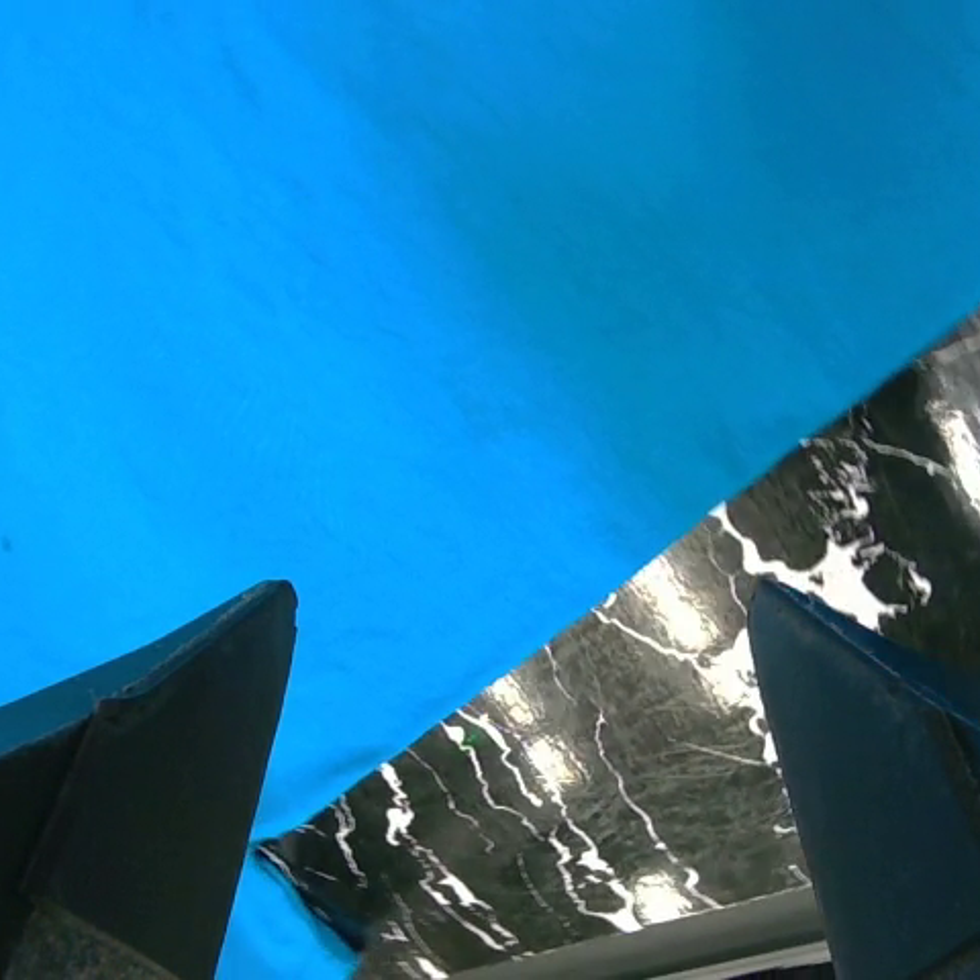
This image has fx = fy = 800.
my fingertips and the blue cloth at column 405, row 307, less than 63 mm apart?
no
